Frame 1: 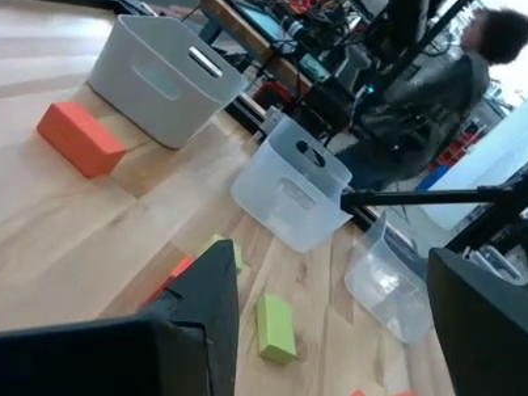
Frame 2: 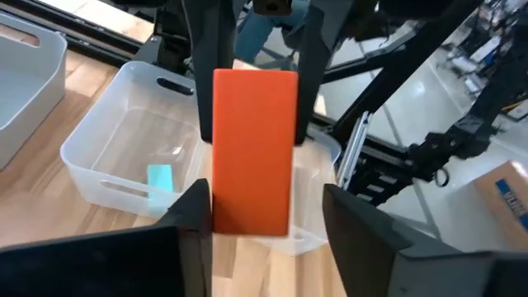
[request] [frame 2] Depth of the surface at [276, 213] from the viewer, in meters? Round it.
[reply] Around 0.10 metres.
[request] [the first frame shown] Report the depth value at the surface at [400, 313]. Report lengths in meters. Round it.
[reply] Its depth is about 0.53 metres.
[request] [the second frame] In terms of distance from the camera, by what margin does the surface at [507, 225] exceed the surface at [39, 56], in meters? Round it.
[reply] 1.91 metres behind.
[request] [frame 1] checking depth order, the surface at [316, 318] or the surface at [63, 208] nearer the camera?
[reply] The surface at [63, 208] is nearer the lens.
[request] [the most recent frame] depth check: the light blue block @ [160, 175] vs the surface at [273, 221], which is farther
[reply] My answer is the light blue block @ [160, 175].
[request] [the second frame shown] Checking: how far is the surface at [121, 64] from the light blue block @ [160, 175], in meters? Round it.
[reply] Close to 0.26 metres.
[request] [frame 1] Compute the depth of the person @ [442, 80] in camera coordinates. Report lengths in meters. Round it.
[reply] Looks like 0.64 metres.
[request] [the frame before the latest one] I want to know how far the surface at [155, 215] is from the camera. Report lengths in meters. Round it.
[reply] Roughly 0.40 metres from the viewpoint.
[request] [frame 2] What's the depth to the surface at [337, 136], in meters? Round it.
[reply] Roughly 0.56 metres from the viewpoint.
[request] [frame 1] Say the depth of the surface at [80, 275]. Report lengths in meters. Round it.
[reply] I'd say 0.30 metres.
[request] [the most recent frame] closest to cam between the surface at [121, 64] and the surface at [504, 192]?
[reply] The surface at [121, 64] sits closer.
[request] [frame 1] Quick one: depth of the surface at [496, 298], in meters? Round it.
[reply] Roughly 0.07 metres.
